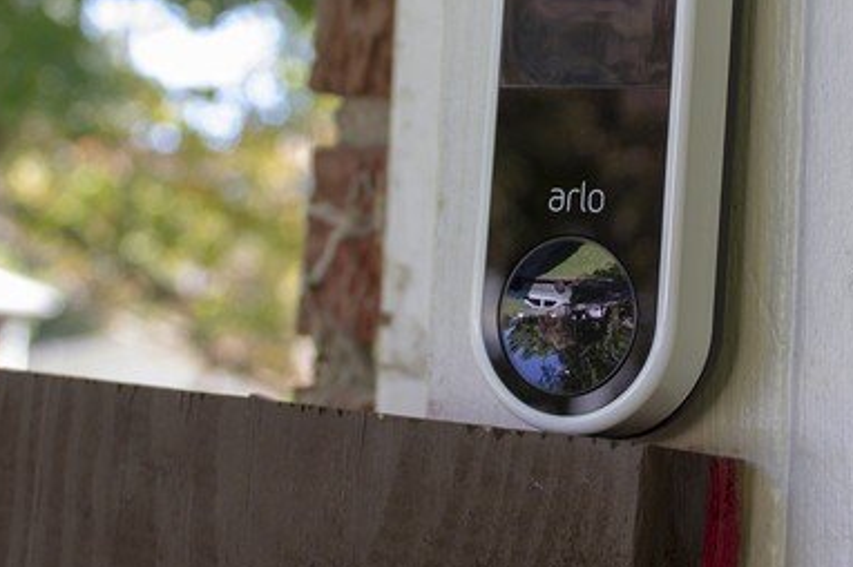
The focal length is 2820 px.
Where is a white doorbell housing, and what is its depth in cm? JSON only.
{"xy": [610, 97], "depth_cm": 55.3}
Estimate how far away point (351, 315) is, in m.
0.712
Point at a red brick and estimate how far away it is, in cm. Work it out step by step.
Pixel: (344, 246)
Opposite edges: (324, 351), (351, 146)
Span in pixels = √((351 − 324)² + (351 − 146)²) = 207 px
Physical span ≈ 5.2 cm
Depth = focal length × physical span ÷ span in pixels = 2820 × 5.2 ÷ 207 = 70.8 cm
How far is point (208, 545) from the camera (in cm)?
55.8
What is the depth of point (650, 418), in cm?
54.9
